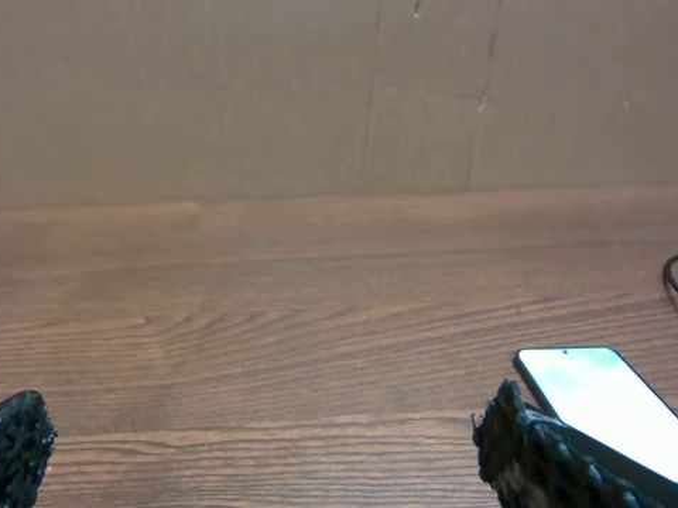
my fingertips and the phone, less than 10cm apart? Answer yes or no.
No.
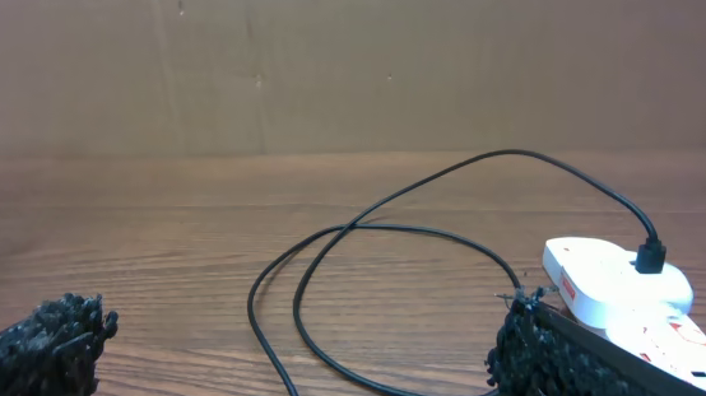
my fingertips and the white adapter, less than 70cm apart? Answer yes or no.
Yes.
